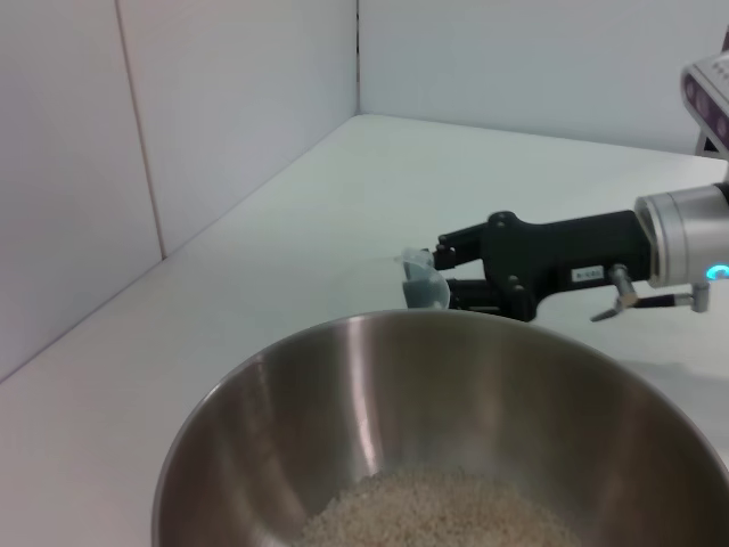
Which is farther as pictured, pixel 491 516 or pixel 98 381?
pixel 98 381

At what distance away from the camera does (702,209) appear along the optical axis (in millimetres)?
394

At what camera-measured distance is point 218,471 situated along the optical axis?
304 mm

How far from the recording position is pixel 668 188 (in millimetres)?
686

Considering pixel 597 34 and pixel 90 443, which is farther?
pixel 597 34

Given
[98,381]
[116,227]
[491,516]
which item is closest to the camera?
[491,516]

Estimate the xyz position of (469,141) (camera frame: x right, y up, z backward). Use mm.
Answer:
(130, 155, -798)

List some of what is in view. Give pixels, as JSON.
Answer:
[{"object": "small clear grain cup", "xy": [422, 280]}]

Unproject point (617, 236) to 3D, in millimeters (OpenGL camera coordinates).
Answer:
(152, 23, -406)

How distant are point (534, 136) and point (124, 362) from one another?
543 millimetres

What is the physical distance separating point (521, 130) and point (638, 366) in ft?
1.405

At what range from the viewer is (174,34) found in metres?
0.531

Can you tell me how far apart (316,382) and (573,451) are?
0.433ft

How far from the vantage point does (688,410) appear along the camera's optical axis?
0.426 m

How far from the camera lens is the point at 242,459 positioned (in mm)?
320

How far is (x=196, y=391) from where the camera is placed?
0.447 m

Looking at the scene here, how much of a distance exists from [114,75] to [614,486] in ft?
1.330

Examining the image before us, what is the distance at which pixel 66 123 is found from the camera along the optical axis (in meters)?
0.457
